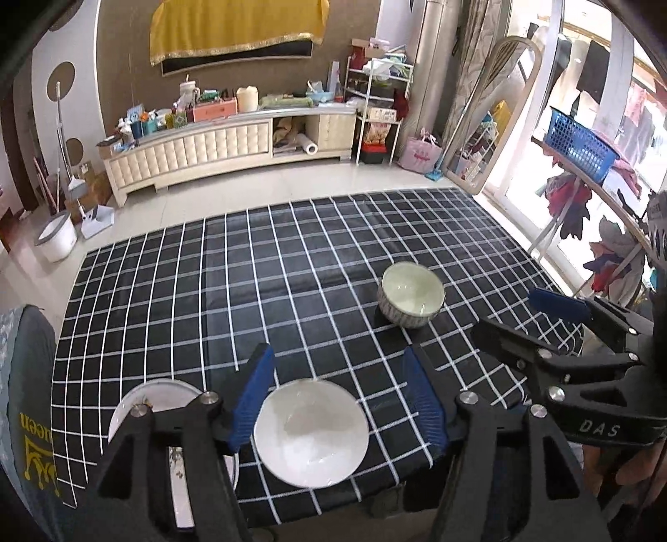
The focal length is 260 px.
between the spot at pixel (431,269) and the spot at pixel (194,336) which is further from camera spot at pixel (431,269)
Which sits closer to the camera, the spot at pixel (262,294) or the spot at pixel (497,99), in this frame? spot at pixel (262,294)
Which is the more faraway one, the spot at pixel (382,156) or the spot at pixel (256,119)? spot at pixel (382,156)
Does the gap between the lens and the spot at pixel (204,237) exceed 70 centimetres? nope
